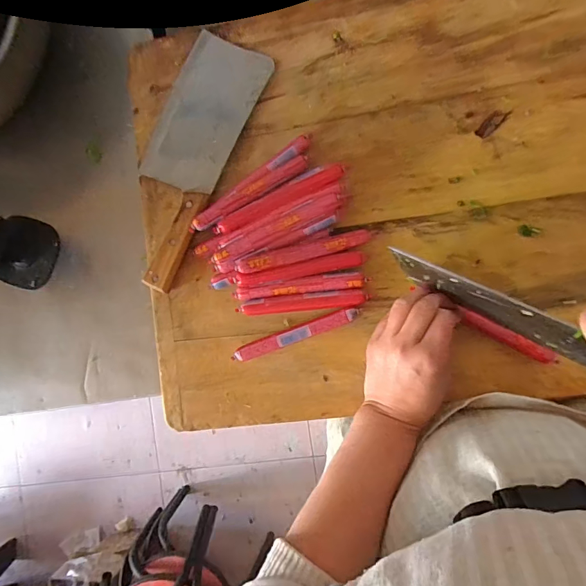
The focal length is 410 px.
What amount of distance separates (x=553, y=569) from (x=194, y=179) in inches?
16.84

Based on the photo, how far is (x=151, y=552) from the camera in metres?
1.099

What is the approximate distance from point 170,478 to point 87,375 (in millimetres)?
967

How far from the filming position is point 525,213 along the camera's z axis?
0.407m

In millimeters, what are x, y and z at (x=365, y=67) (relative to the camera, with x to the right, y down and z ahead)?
(78, -243, 440)

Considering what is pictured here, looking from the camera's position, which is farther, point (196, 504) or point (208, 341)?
point (196, 504)

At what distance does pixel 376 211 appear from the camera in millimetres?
428

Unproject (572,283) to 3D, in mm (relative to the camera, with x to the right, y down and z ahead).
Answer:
(272, -10, 398)

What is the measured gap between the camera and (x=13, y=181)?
1.959 feet

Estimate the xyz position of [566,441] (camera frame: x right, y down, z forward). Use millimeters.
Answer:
(198, 108, 297)

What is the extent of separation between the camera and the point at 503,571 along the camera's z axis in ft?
0.506

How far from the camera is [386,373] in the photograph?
370 mm

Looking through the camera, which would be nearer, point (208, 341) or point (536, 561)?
point (536, 561)

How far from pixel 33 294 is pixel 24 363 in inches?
3.56

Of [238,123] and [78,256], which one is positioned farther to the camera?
[78,256]

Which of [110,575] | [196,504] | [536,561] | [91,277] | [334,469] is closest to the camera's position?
[536,561]

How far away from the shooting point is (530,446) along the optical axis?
29.9 centimetres

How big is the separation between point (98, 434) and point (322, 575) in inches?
52.34

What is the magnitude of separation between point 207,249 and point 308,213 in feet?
0.394

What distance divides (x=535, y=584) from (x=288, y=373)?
30.5 cm

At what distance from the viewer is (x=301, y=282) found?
16.45 inches

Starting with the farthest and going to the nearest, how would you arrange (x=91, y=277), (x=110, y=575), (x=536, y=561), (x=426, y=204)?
(x=110, y=575) → (x=91, y=277) → (x=426, y=204) → (x=536, y=561)

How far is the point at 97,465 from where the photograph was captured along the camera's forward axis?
138.4cm
